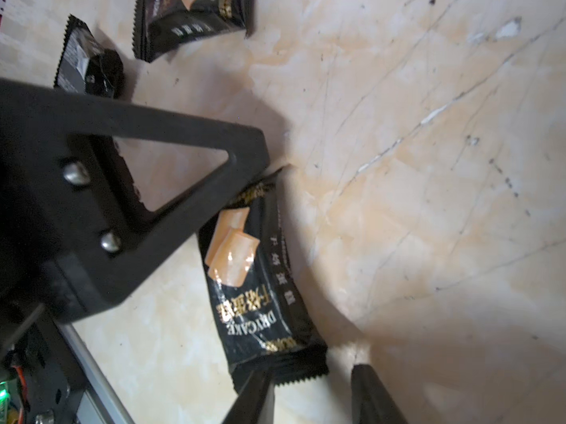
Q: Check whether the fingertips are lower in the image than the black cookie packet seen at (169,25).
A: yes
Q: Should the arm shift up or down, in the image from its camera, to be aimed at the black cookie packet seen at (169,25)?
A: up
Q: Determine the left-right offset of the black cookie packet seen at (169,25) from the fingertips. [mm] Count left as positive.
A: +78
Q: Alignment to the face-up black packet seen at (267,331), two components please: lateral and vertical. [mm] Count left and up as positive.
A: [+17, +9]
